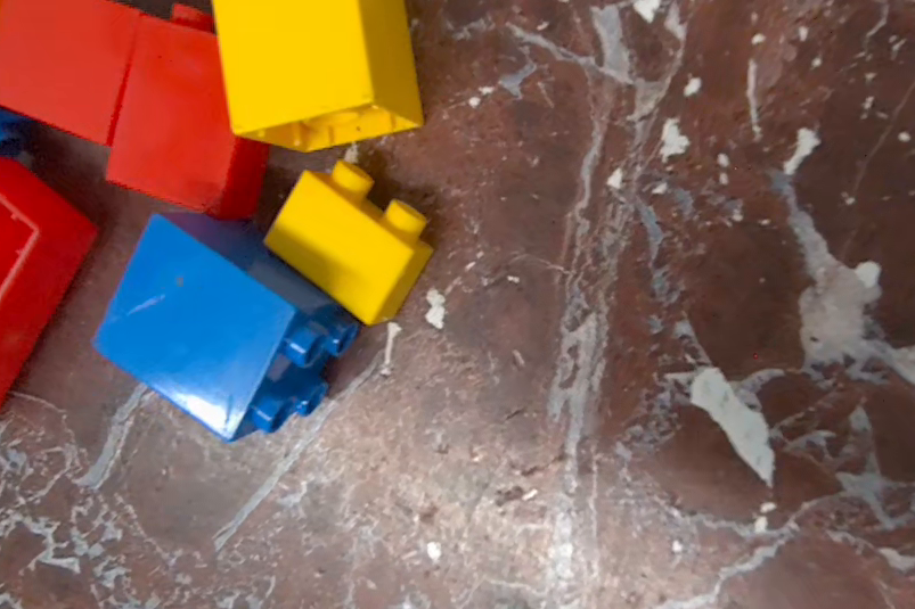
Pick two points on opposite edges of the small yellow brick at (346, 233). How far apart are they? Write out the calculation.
Physical size ≈ 3.4 cm
Edge pixels: (292, 193), (413, 284)
Size in the image = √((413 - 292)² + (284 - 193)²) = 151 px
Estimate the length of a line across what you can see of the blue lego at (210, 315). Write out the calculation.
Physical size ≈ 5.0 cm
Edge pixels: (131, 260), (324, 394)
Size in the image = √((324 - 131)² + (394 - 260)²) = 235 px
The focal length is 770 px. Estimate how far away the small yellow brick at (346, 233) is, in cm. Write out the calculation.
Distance from the camera = focal length × physical size / size in the image = 770 × 3.4 / 151 = 17.3 cm
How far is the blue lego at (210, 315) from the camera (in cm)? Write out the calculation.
Distance from the camera = focal length × physical size / size in the image = 770 × 5.0 / 235 = 16.4 cm
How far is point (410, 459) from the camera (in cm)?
18.9
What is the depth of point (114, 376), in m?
0.204
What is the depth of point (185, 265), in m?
0.164
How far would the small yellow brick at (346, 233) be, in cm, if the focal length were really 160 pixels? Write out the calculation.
Distance from the camera = focal length × physical size / size in the image = 160 × 3.4 / 151 = 3.6 cm
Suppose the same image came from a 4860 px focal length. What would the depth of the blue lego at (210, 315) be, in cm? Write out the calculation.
Distance from the camera = focal length × physical size / size in the image = 4860 × 5.0 / 235 = 103.4 cm
